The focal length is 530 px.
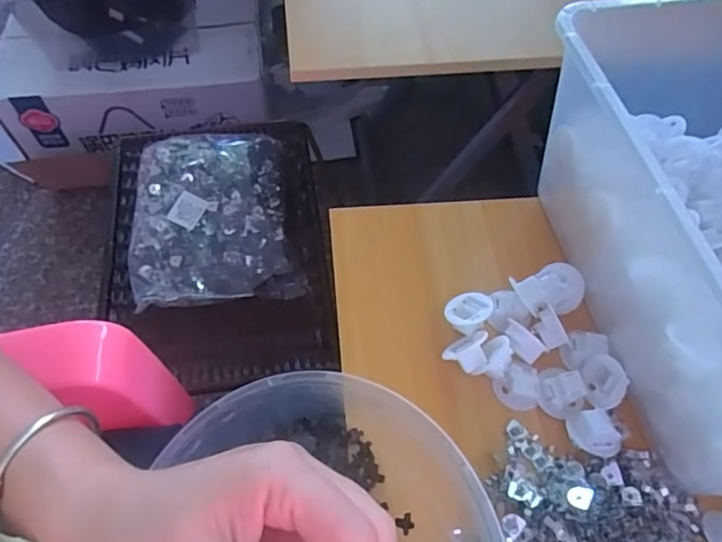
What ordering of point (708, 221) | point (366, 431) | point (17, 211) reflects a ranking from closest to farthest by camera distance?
1. point (366, 431)
2. point (708, 221)
3. point (17, 211)

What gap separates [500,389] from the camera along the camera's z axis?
13.60 inches

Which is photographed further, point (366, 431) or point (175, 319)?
point (175, 319)

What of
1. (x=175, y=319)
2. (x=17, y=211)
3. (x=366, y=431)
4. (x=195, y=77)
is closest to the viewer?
(x=366, y=431)

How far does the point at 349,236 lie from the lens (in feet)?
1.356

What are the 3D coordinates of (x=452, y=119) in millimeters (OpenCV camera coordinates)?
(195, -321, 1117)

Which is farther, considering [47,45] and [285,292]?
[47,45]

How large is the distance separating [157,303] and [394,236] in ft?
0.869

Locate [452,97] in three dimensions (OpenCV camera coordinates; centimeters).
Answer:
(19.3, -36.8, 111.3)

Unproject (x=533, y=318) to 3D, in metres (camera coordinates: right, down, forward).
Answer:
(0.121, 0.033, 0.367)

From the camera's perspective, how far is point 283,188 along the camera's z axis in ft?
2.024

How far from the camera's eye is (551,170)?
16.50 inches

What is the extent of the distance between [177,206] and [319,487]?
1.458ft

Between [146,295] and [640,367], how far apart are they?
432mm

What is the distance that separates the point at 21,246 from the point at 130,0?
0.493 meters

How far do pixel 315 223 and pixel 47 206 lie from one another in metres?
0.710

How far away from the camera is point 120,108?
2.996 feet

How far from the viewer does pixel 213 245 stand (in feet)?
1.841

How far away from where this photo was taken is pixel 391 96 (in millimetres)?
1147

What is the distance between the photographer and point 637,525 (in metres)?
0.300

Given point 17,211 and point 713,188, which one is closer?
point 713,188

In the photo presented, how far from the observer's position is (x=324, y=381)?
307mm

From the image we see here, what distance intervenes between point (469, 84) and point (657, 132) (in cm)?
71.3
